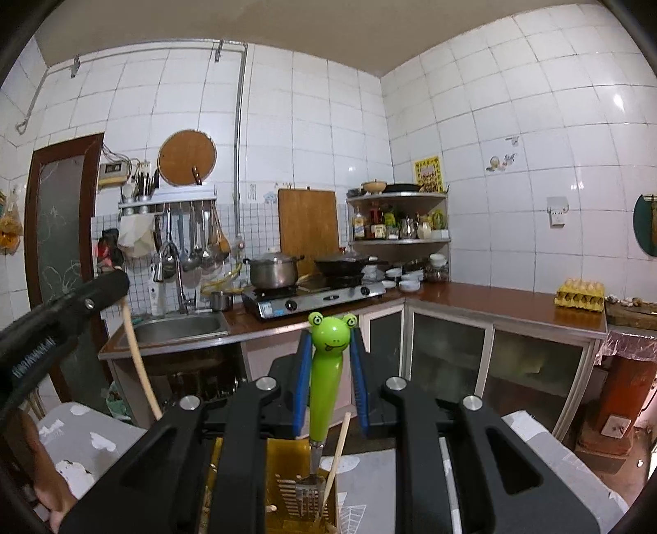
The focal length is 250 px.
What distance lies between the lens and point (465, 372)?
107.8cm

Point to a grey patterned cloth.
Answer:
(95, 436)

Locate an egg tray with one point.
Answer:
[581, 294]

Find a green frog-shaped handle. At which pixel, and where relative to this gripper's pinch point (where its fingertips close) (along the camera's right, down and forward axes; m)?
(327, 370), offset (-0.002, 0.011, -0.016)

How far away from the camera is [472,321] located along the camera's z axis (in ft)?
3.350

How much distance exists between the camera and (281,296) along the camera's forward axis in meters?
1.151

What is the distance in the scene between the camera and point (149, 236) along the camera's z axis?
106.8cm

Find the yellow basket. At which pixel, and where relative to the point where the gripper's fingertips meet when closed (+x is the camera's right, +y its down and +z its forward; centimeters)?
[283, 464], offset (-4.5, 15.2, 5.9)

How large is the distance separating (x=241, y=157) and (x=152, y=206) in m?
0.631

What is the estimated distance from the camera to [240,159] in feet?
4.639

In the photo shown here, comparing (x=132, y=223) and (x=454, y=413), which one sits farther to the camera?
(x=132, y=223)

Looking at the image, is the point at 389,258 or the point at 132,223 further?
the point at 389,258

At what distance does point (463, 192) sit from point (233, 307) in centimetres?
167.6

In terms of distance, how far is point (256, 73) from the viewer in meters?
1.378

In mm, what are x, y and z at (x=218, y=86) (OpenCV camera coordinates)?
(-751, -1242, 1259)

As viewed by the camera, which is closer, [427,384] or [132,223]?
[132,223]

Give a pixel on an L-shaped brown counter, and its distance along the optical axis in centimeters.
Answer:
(493, 298), 116.2 centimeters

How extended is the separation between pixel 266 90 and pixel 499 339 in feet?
6.794

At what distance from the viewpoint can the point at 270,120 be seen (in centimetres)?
149.0

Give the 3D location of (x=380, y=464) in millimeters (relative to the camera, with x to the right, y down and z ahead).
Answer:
(79, 300, 300)

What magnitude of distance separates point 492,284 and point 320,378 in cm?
171.1

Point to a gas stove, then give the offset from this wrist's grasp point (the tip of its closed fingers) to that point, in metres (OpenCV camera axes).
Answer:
[312, 298], offset (-0.078, 0.096, 1.037)

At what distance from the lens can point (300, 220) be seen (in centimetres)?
164.2
